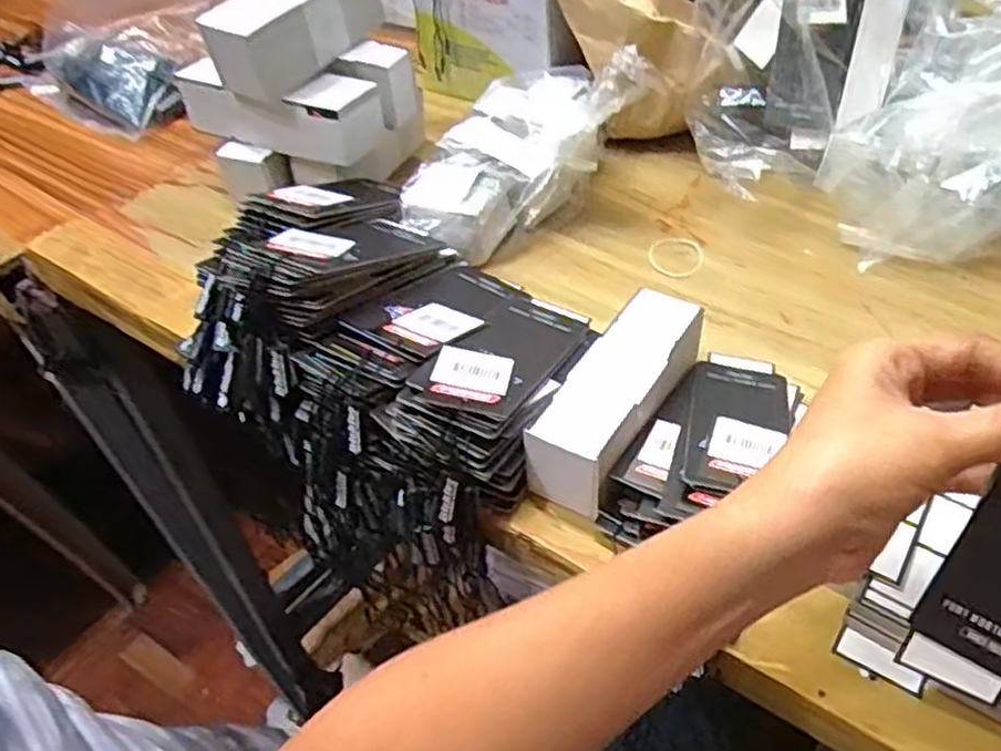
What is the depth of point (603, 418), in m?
0.37
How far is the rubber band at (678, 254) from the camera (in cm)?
52.2
